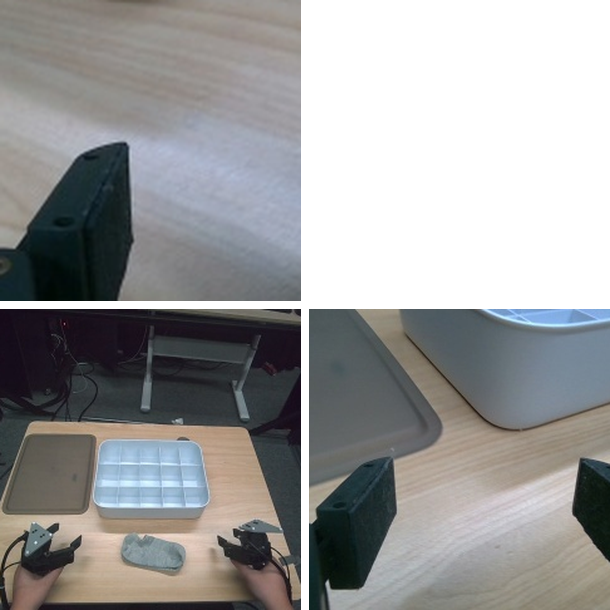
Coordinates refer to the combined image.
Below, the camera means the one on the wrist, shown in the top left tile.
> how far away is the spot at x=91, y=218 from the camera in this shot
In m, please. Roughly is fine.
It's about 0.08 m away.
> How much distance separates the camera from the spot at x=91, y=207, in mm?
It's about 78 mm away.
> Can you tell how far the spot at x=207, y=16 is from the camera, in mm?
It's 164 mm away.
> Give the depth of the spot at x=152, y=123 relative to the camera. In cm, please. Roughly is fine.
15 cm.
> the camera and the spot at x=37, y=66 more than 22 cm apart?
Nope
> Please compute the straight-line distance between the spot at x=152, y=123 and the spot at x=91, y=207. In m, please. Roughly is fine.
Just about 0.07 m.
